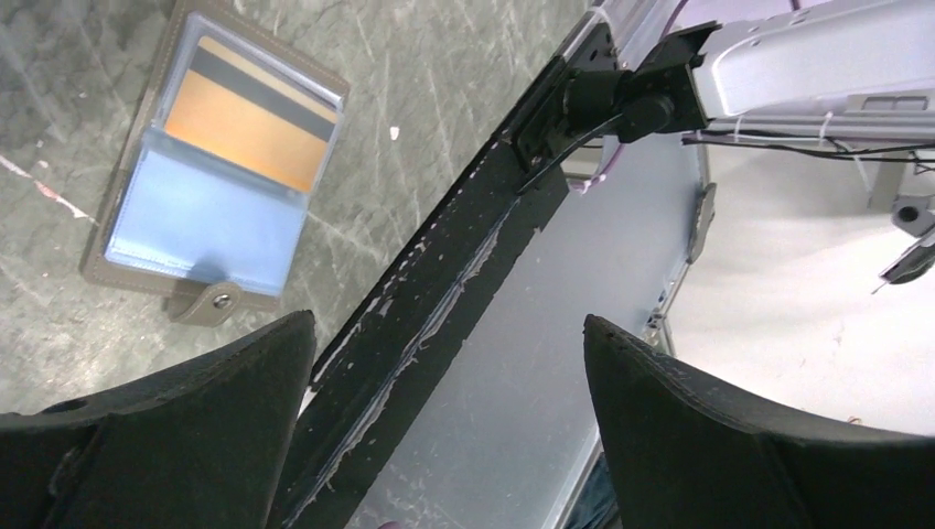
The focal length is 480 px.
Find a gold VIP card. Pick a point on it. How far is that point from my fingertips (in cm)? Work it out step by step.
Where the fingertips would meet: at (446, 323), depth ≈ 14.9 cm
Gold VIP card: at (242, 115), depth ≈ 26.2 cm
Ahead = object depth − fingertip depth = 26.2 − 14.9 = 11.3 cm
Right of the fingertips ≈ -11.8 cm
Down from the fingertips ≈ -10.2 cm
Straight-line distance = √(ahead² + right² + down²) = √(11.3² + (-11.8)² + (-10.2)²) = 19.3 cm
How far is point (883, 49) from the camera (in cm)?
29.4
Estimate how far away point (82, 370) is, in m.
0.243
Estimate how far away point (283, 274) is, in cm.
30.0
